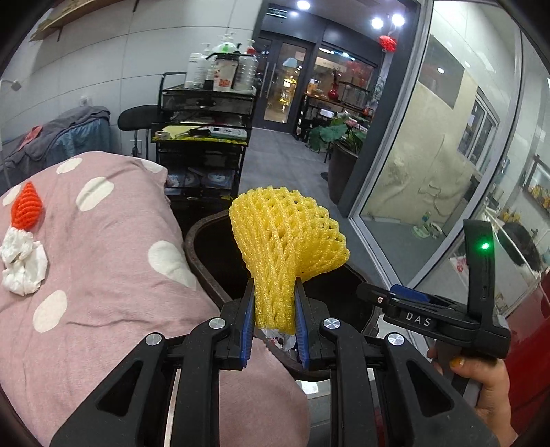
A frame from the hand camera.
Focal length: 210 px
Find the pink bedcover. Give the pixel, then the depth in m. Answer: [113, 248], 0.18 metres
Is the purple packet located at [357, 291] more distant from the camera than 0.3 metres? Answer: This image doesn't seem to have a purple packet in it.
Find the depth of the spot at [444, 148]. Tell me briefly. Answer: About 1.32 metres.
